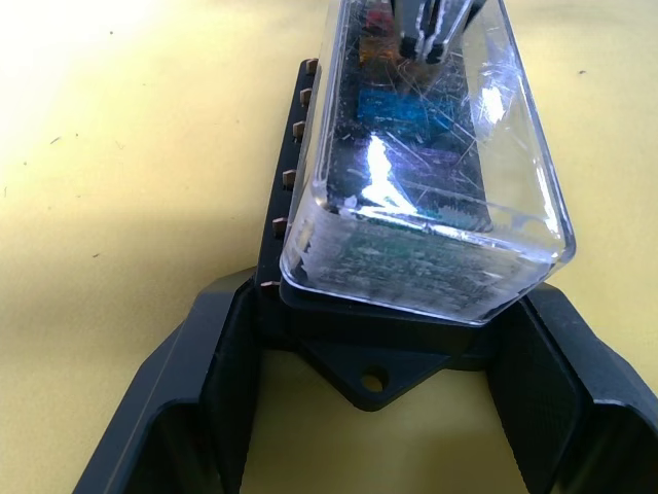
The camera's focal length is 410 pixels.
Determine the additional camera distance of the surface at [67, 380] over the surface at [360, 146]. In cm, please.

2.2

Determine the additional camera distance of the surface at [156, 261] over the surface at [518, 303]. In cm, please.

3.0

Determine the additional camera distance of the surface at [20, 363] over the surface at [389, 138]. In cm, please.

2.2

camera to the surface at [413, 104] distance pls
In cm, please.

7.1

